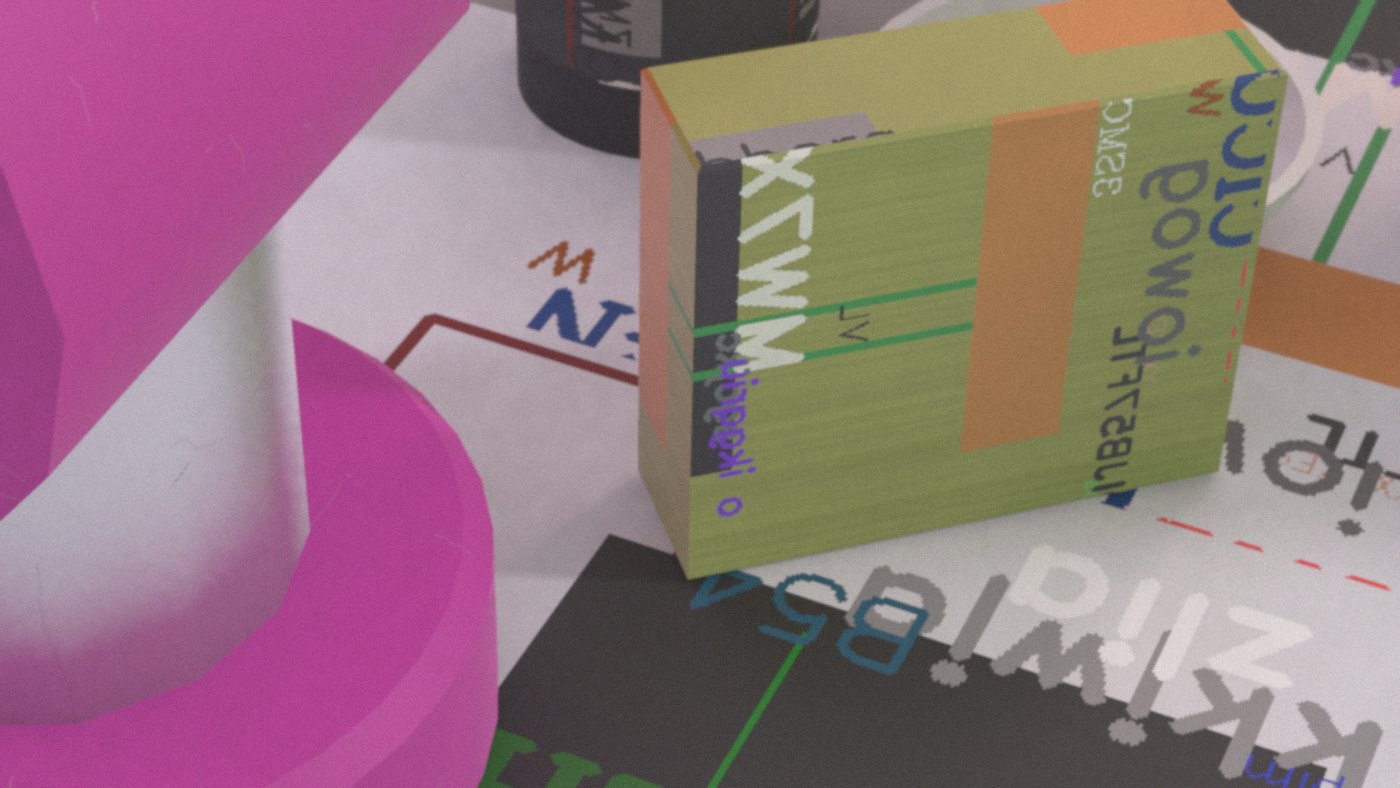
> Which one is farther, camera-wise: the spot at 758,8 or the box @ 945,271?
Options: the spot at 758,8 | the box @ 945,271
the spot at 758,8
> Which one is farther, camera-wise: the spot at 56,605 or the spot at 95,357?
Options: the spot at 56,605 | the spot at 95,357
the spot at 56,605
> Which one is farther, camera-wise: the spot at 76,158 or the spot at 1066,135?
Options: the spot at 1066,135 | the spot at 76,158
the spot at 1066,135
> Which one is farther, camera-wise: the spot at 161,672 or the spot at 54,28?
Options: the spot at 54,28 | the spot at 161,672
the spot at 161,672
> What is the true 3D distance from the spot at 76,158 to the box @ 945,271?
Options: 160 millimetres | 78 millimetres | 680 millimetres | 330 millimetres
160 millimetres
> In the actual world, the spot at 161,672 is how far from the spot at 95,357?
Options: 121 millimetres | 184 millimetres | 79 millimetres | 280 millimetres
79 millimetres
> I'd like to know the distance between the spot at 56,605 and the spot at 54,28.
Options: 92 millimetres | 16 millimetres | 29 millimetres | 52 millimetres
92 millimetres
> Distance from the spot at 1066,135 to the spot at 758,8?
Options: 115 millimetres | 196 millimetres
115 millimetres
